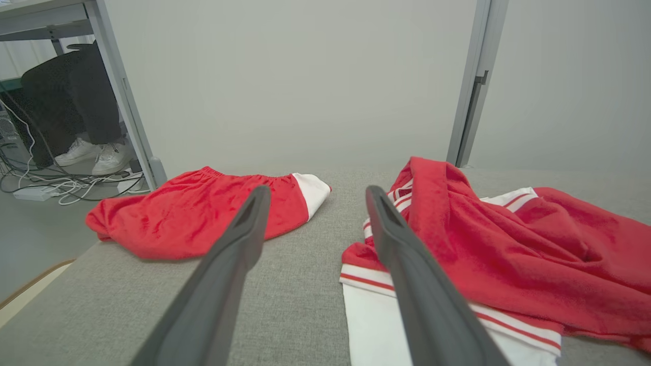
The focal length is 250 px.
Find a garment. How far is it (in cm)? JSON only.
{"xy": [166, 224], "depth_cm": 28.6}
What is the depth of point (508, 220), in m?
0.227
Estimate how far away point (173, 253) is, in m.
0.257
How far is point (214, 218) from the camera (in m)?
0.310
